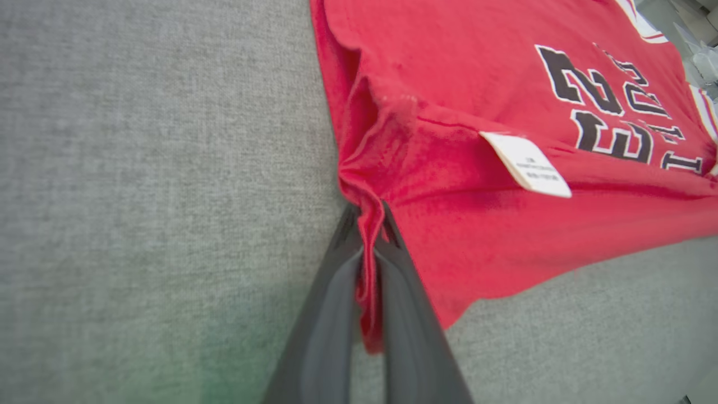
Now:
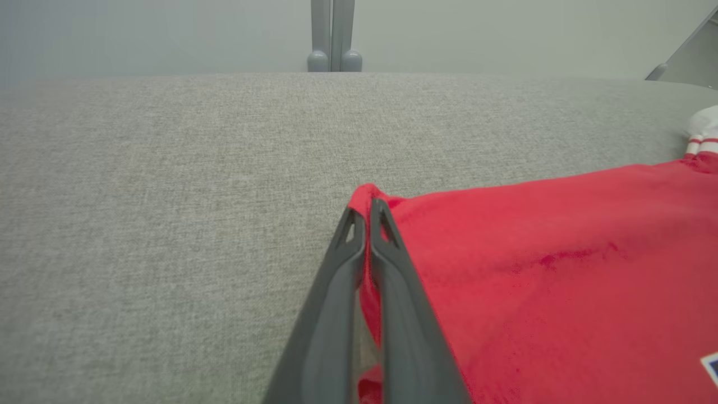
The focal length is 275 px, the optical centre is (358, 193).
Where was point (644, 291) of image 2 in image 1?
[525, 25]
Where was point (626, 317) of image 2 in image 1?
[507, 28]
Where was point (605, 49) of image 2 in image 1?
out of view
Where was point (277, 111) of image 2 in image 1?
out of view
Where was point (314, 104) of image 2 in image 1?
out of view
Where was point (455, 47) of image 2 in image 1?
out of view
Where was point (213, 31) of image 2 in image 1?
out of view
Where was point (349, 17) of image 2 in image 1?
out of view
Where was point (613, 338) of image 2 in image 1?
[494, 31]
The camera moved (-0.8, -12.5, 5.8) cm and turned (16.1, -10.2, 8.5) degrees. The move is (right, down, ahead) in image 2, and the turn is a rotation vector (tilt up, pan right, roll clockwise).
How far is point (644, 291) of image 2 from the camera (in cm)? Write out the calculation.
In image 1: (525, 25)
Lens distortion: too large to triangulate
Estimated depth ≈ 12.3 cm
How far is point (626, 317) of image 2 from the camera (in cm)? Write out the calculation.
In image 1: (507, 28)
Lens distortion: too large to triangulate
Estimated depth ≈ 11.5 cm
